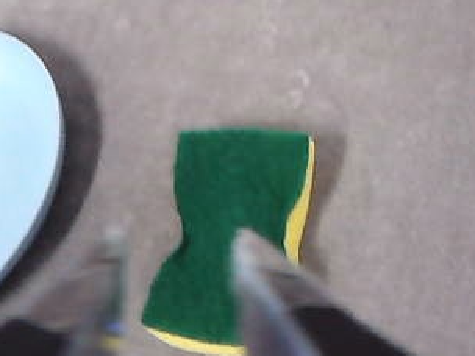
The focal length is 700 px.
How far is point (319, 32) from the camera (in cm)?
38.8
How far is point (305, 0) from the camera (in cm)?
40.0
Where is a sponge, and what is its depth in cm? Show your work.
Position in the image: (239, 177)
Edge pixels: (206, 354), (253, 129)
Span in pixels = √((253 − 206)² + (354 − 129)²) = 230 px
Physical span ≈ 10.4 cm
Depth = focal length × physical span ÷ span in pixels = 700 × 10.4 ÷ 230 = 31.7 cm
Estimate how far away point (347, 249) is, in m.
0.329
